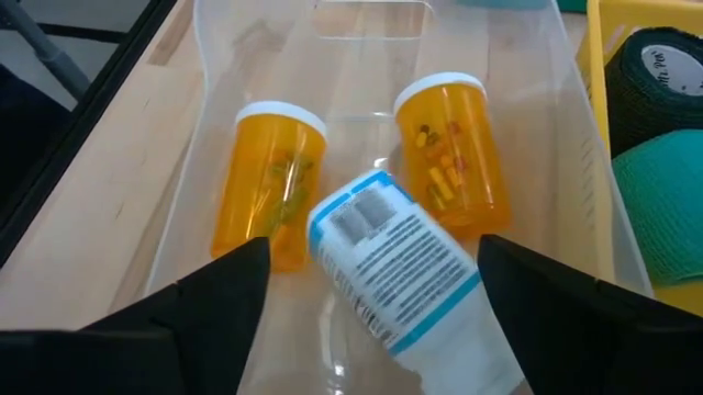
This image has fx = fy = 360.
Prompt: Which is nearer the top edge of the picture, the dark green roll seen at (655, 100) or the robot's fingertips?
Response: the dark green roll seen at (655, 100)

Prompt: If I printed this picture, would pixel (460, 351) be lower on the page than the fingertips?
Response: yes

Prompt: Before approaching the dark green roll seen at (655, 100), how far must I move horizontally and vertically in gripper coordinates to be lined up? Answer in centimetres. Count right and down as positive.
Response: [11.5, -4.2]

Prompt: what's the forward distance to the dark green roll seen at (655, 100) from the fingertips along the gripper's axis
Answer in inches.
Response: 2.1

